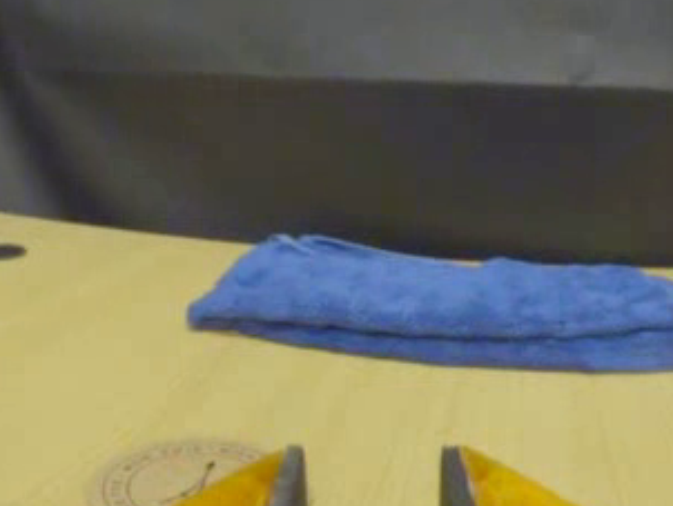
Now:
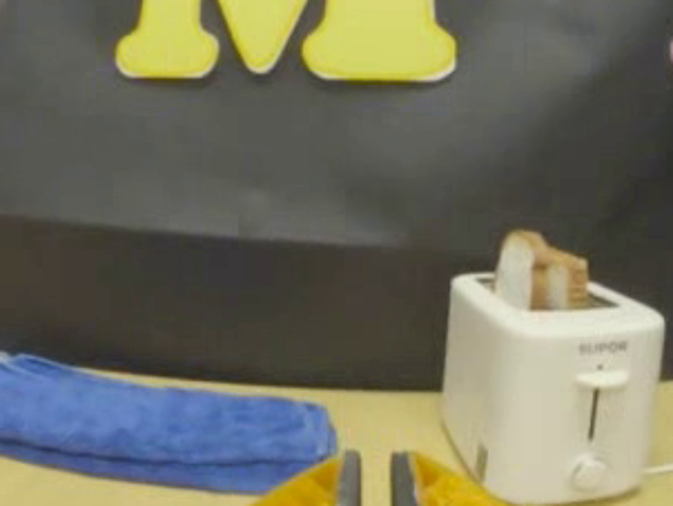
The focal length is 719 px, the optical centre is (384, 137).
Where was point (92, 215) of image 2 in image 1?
[395, 77]
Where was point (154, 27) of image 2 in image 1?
out of view
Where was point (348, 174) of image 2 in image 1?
out of view
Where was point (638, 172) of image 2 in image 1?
out of view
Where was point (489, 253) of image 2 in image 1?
out of view
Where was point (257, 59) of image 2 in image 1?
out of view
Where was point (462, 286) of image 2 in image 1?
out of view
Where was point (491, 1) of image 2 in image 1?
out of view
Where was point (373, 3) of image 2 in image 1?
out of view
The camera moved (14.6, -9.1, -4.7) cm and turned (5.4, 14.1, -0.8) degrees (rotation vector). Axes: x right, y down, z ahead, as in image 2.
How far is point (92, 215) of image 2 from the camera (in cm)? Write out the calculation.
Match in image 1: (395, 77)
Lens distortion: too large to triangulate
Estimated depth ≈ 68.3 cm
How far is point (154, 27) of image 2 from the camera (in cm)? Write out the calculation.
Match in image 1: out of view, so can't triangulate
Estimated depth ≈ 70.9 cm
